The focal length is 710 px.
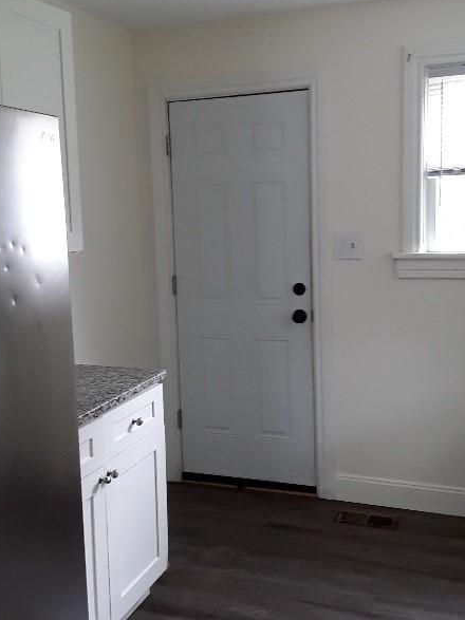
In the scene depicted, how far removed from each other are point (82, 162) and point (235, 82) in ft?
2.89

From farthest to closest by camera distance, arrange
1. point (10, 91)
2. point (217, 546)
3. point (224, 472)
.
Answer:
point (224, 472)
point (217, 546)
point (10, 91)

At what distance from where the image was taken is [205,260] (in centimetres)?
375

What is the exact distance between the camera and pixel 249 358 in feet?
12.3

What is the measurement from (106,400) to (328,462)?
1.66 m

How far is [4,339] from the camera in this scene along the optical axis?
154 centimetres

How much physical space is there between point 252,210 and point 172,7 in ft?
3.42

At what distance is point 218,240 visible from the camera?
146 inches

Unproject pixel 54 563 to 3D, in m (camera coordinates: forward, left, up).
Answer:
(1.77, 0.44, -0.63)

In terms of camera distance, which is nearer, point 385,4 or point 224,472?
point 385,4

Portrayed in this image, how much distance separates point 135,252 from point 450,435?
1.84 metres

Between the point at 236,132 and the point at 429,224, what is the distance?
1.07 meters

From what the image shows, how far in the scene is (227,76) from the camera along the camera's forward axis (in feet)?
11.6

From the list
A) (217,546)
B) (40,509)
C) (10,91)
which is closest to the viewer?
(40,509)

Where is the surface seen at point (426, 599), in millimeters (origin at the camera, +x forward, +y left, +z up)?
(2751, -737, -1099)

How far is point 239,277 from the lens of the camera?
3.71 meters

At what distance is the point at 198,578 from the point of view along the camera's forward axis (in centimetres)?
293

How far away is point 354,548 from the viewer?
3161 millimetres

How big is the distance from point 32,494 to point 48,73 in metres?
1.45

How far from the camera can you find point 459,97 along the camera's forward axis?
324 centimetres

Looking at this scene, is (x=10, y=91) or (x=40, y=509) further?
(x=10, y=91)

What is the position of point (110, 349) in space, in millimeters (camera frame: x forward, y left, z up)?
(3514, 605, -193)

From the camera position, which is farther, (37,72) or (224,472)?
(224,472)
